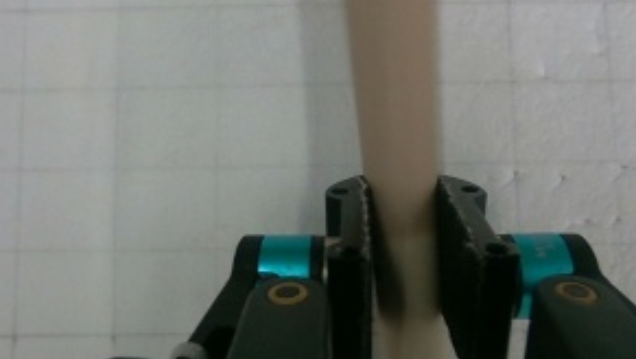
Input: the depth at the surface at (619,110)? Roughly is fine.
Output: Maybe 0.11 m.
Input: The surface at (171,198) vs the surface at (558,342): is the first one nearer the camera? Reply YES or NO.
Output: NO
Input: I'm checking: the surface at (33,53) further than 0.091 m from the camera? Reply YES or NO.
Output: YES
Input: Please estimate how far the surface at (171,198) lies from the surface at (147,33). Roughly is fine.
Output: 0.04 m
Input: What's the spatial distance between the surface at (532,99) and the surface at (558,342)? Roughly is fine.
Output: Estimated: 0.07 m.
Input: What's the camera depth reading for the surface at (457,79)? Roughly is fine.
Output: Roughly 0.11 m.
